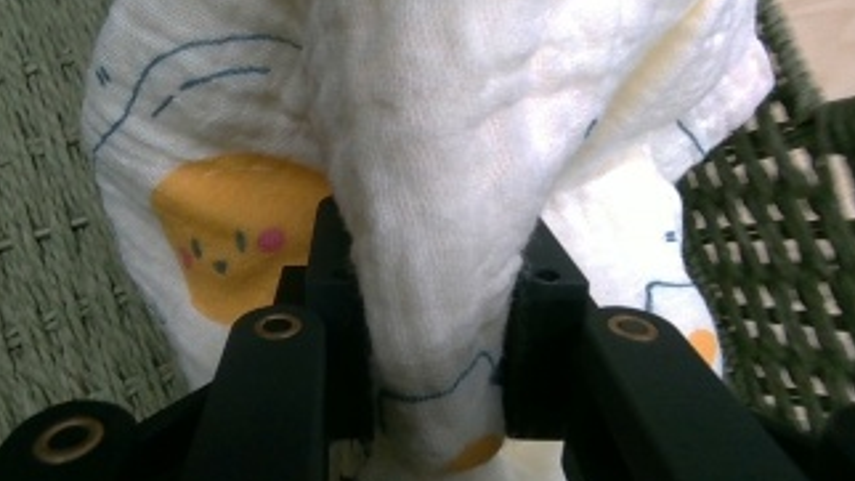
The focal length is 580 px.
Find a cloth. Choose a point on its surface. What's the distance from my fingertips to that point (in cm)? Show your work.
Where the fingertips would meet: at (418, 237), depth ≈ 11.4 cm
Cloth: at (460, 51), depth ≈ 7.1 cm
Ahead = object depth − fingertip depth = 7.1 − 11.4 = -4.3 cm
Right of the fingertips ≈ 0.2 cm
Down from the fingertips ≈ -2.6 cm
Straight-line distance = √(ahead² + right² + down²) = √((-4.3)² + 0.2² + (-2.6)²) = 5.0 cm
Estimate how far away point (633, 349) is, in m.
0.069
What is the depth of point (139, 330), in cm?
17.3
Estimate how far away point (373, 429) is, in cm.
8.3
